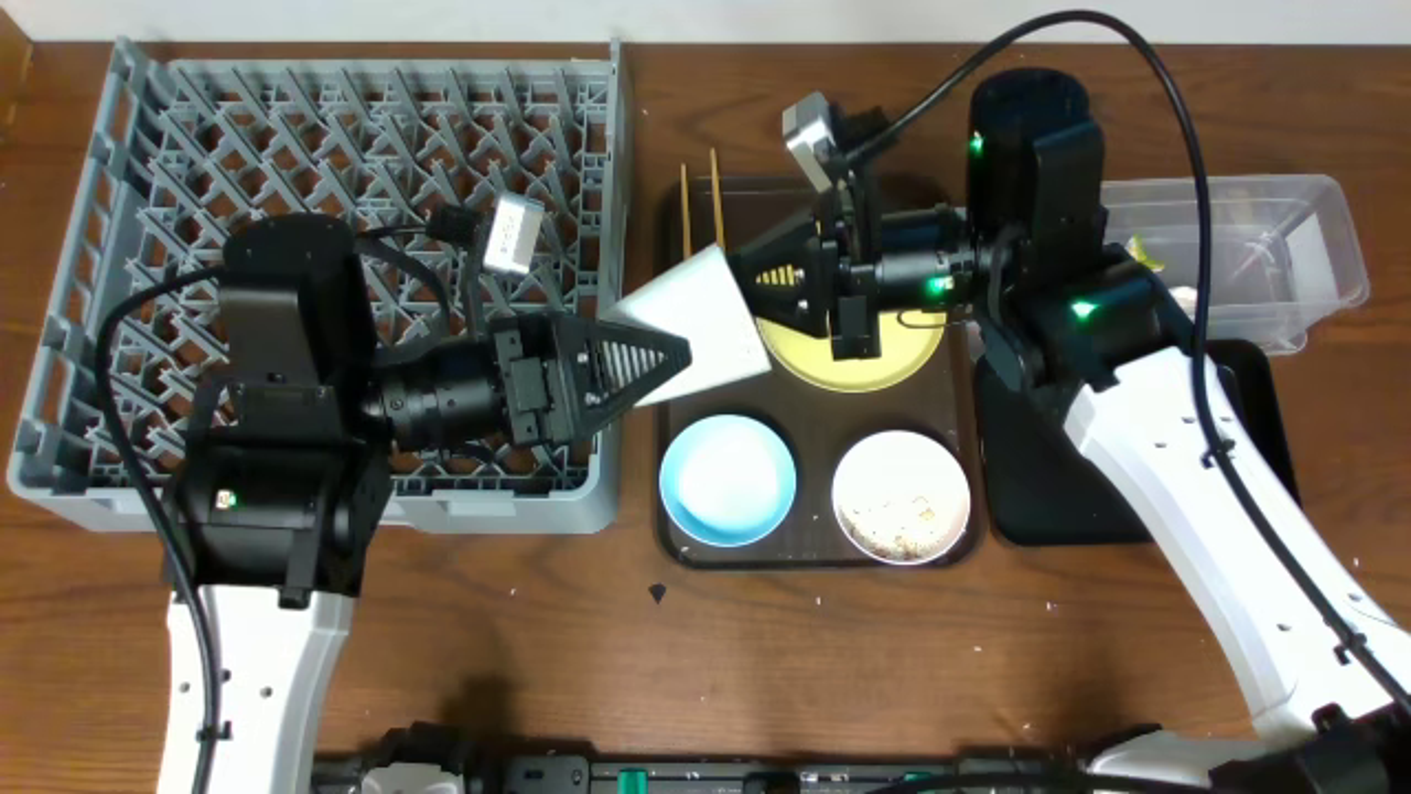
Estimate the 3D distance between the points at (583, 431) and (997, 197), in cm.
24.4
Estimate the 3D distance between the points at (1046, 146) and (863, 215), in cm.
11.9
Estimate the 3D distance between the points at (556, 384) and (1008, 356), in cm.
23.1
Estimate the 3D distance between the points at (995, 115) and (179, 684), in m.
0.45
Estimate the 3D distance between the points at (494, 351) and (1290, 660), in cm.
37.5
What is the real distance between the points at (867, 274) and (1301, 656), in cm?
26.4
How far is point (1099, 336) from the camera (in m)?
0.49
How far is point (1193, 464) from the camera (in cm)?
45.9
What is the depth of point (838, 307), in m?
0.58
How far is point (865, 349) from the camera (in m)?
0.56
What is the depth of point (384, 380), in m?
0.50
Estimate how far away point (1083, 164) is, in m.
0.49
